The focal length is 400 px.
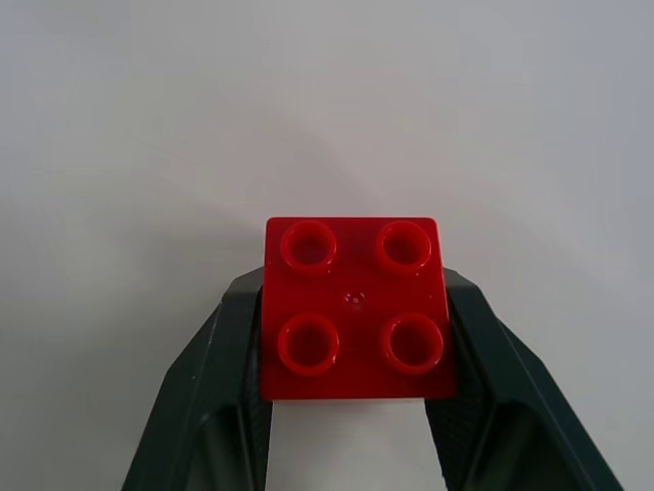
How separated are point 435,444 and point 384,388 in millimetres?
25

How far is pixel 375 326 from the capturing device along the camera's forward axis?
0.227 feet

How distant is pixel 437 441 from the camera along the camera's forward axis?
0.259 feet

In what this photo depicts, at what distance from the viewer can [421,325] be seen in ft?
0.220

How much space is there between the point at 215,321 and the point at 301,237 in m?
0.021

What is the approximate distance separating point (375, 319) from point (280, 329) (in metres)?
0.016

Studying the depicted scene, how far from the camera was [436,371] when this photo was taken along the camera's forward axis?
67 mm

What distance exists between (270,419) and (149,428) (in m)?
0.030

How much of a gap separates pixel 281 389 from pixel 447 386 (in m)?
0.028

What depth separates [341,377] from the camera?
0.067 meters

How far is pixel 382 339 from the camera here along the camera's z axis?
0.217 feet

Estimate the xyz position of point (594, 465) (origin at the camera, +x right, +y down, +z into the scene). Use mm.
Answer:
(37, 30, 54)

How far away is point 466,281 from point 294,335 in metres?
0.036

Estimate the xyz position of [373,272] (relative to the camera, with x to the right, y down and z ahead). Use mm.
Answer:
(9, 5, 73)

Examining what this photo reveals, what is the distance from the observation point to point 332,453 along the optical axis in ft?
0.247

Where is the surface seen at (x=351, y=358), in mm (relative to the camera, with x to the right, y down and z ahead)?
(5, 19, 68)

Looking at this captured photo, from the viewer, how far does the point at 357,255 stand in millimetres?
74

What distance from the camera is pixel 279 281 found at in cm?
7.2
